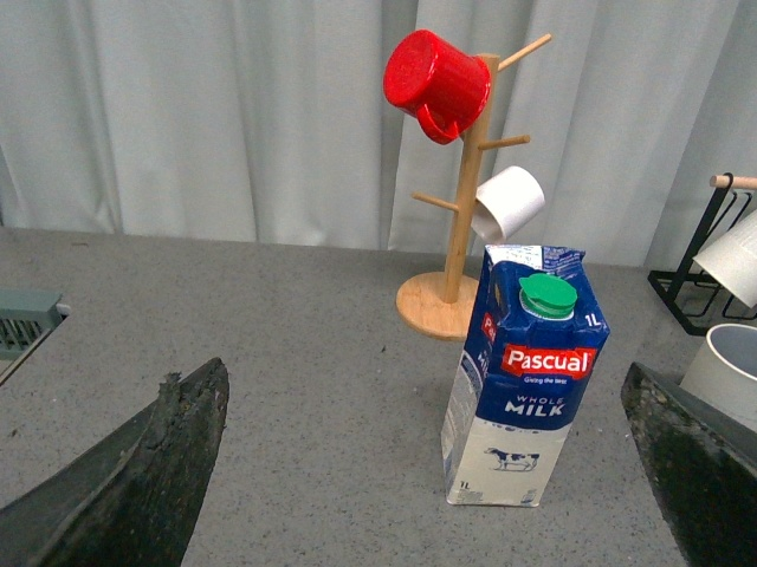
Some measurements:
From the image, the width of the red mug is estimated at 94 millimeters.
Of the red mug and the milk, nearest the camera position is the milk.
